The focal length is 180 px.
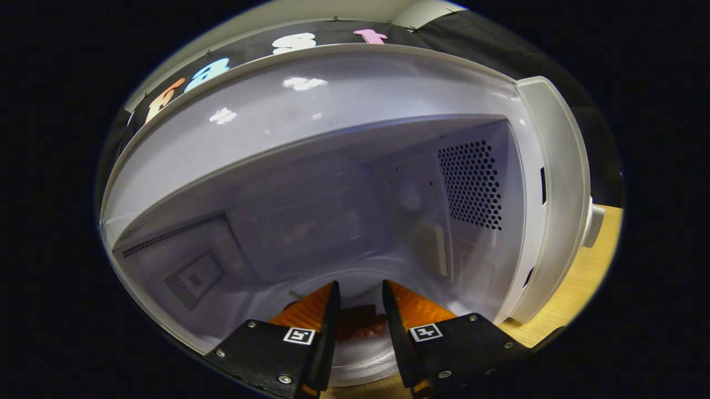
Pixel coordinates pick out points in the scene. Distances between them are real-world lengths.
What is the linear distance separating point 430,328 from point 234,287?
11.75 inches

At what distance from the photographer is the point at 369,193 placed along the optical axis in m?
0.296

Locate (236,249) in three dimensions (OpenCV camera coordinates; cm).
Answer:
(-21.1, 9.0, 24.9)

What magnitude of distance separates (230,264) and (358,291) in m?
0.223

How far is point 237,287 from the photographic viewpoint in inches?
8.49

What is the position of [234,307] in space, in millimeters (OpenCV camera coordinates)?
(-182, 176, 168)

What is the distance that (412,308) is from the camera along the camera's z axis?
83mm

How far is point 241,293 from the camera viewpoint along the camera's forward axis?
211 mm

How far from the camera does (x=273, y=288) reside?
254mm

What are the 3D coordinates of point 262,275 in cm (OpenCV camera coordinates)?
(-17.5, 15.3, 27.1)

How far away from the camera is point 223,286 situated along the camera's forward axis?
0.613ft

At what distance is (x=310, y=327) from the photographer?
0.067 meters

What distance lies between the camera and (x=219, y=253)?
0.215 m

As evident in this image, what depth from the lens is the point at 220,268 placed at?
20.5 centimetres
